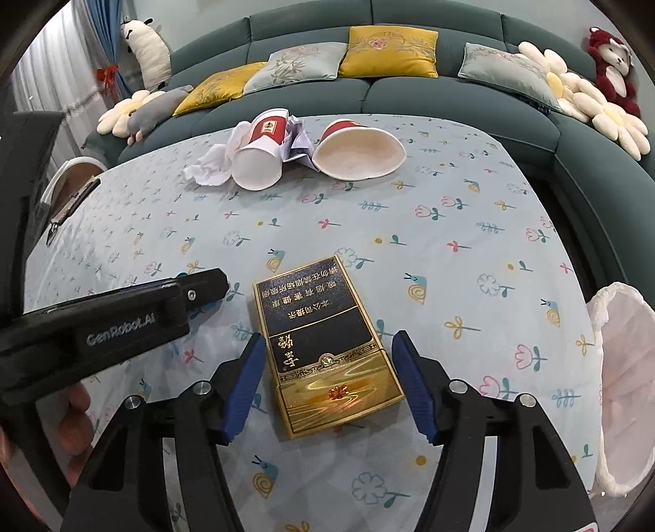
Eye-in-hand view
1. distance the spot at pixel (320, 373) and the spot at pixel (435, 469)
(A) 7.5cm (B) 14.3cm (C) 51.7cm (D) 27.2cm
(A)
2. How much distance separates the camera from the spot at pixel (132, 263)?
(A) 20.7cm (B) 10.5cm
(A)
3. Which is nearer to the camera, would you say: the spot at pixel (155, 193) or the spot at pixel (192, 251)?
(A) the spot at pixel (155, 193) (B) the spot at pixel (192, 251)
(B)
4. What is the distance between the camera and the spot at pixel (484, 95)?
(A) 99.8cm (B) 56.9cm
(B)
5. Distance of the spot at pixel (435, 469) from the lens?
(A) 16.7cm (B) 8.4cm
(B)
